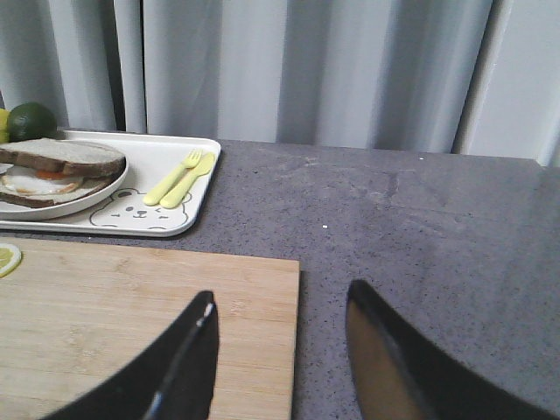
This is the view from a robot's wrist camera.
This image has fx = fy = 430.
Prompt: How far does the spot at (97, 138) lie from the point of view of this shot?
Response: about 28 in

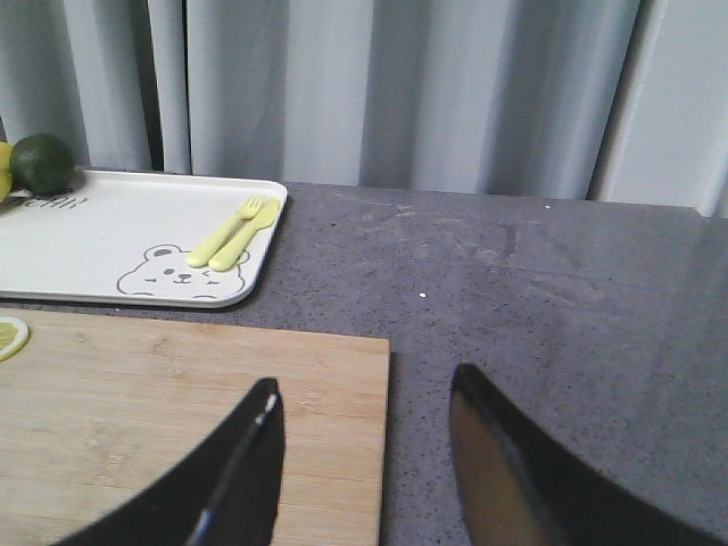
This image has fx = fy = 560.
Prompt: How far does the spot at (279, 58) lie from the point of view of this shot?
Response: about 28 in

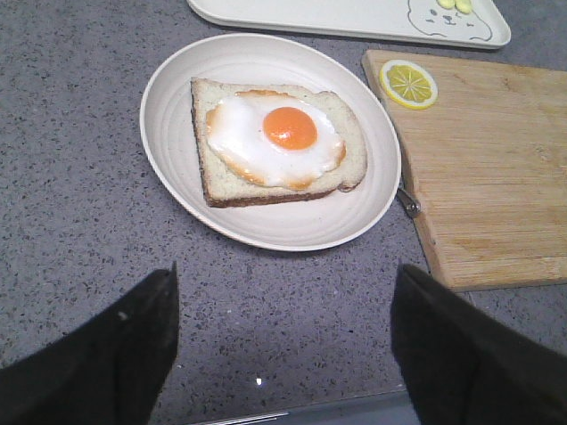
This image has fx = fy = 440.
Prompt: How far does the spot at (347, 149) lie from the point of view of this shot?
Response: about 13 in

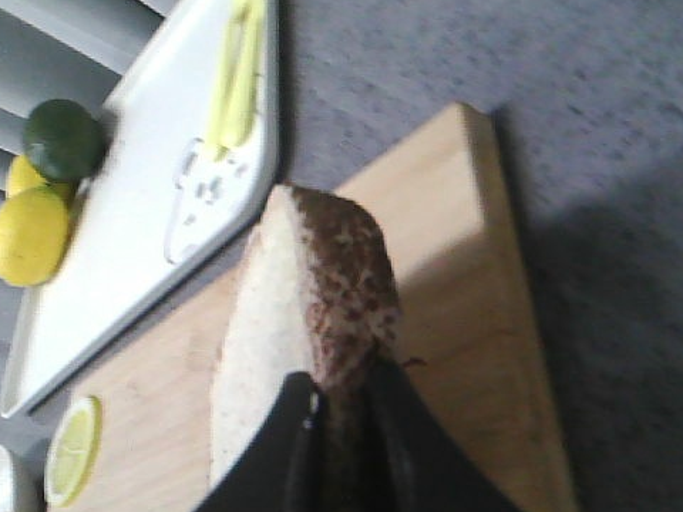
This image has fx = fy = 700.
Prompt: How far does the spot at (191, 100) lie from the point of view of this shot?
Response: about 19 in

